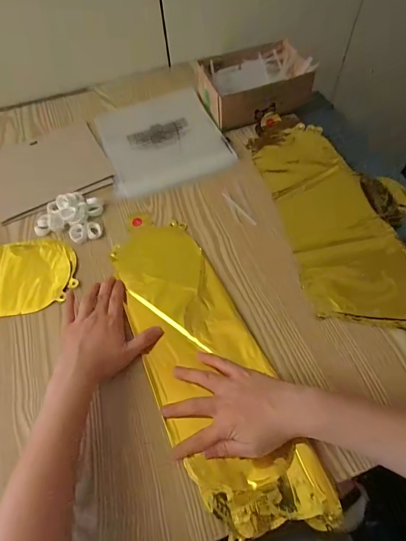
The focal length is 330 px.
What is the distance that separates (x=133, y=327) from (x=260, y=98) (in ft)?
1.556

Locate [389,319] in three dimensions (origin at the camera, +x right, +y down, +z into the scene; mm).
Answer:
(239, 63, 429)

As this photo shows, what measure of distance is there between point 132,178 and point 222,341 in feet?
1.083

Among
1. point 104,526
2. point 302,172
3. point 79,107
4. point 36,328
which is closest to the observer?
point 104,526

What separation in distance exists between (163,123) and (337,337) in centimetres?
49.5

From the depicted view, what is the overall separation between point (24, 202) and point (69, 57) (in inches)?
12.30

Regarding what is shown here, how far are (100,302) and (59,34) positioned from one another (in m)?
0.531

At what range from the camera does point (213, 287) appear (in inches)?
18.14

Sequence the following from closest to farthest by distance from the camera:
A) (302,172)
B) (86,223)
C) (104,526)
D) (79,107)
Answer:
(104,526)
(86,223)
(302,172)
(79,107)

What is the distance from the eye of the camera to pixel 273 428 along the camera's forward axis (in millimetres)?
334

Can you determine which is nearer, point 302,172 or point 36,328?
point 36,328

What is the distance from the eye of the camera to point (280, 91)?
24.14 inches

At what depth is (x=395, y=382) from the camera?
0.389 m

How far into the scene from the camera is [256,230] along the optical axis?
0.508 m

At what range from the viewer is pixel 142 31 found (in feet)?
2.244

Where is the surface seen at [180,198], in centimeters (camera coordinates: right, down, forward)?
(-3.8, -11.9, 55.0)

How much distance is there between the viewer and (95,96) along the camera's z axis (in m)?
0.693

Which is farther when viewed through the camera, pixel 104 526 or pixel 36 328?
pixel 36 328

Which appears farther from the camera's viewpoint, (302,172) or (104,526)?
(302,172)

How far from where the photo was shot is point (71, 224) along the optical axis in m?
0.518

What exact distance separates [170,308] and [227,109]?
0.392 m

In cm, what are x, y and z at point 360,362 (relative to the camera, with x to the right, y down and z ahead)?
(19.0, 11.1, 40.4)

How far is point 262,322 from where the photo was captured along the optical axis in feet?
1.411
